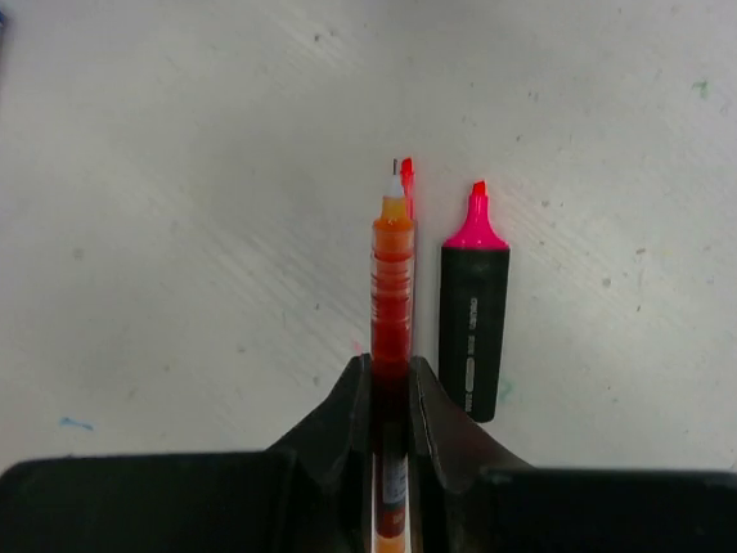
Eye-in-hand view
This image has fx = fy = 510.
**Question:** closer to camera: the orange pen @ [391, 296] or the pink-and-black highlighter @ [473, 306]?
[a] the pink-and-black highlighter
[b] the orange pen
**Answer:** b

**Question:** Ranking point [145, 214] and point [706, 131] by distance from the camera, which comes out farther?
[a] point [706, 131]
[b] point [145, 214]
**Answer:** b

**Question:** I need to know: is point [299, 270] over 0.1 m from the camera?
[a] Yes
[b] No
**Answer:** a

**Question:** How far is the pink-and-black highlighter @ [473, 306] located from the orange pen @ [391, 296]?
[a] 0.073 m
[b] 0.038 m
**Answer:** a

